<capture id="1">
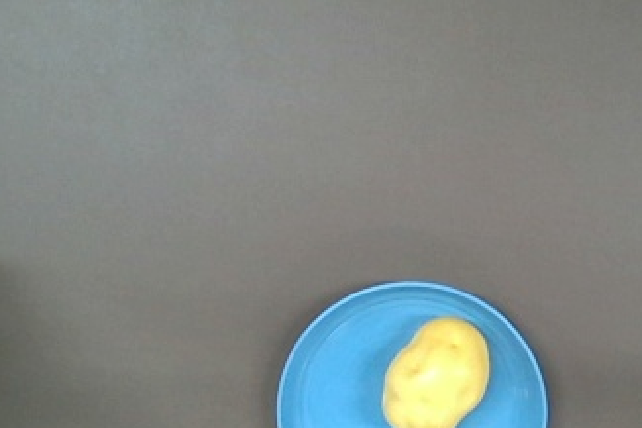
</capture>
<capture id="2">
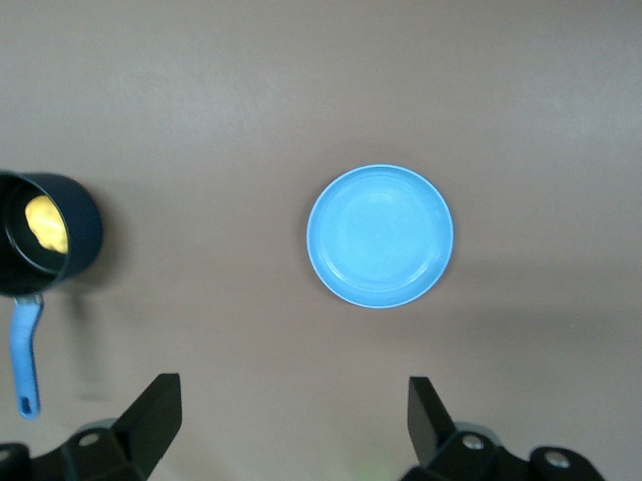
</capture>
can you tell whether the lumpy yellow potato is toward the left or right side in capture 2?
left
